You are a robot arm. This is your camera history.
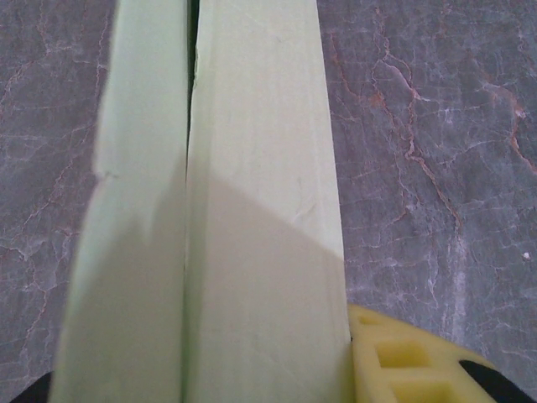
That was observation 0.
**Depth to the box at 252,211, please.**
~2.9 inches

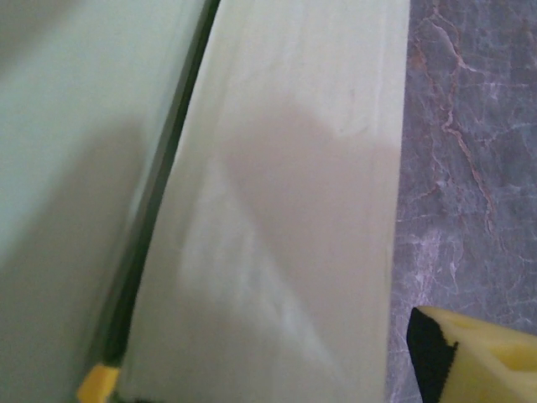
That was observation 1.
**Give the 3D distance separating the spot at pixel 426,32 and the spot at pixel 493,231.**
~5.0 inches

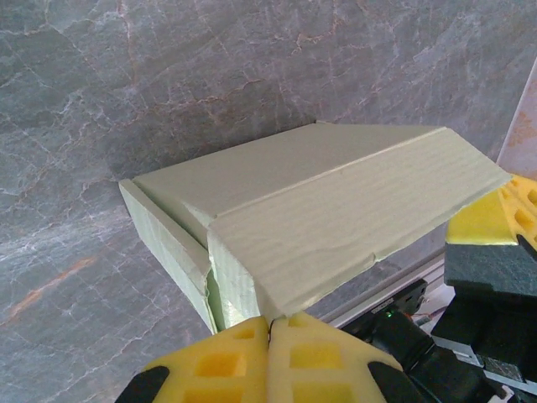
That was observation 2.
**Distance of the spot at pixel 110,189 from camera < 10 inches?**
yes

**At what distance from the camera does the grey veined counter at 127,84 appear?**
~6.8 inches

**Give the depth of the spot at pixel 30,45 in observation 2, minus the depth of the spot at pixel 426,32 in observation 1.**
-2.3 inches

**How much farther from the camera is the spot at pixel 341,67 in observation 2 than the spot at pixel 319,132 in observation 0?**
6.3 inches

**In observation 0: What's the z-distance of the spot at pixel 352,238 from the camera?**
~7.1 inches

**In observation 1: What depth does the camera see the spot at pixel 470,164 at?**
~6.9 inches

